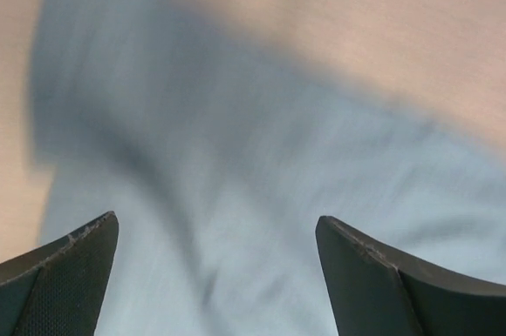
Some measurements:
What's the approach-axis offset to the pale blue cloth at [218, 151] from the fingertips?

about 4.9 cm

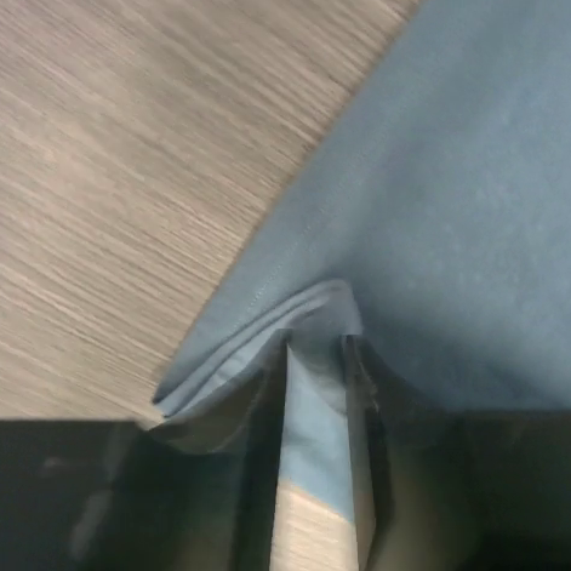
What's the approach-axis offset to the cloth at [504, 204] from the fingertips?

about 6.4 cm

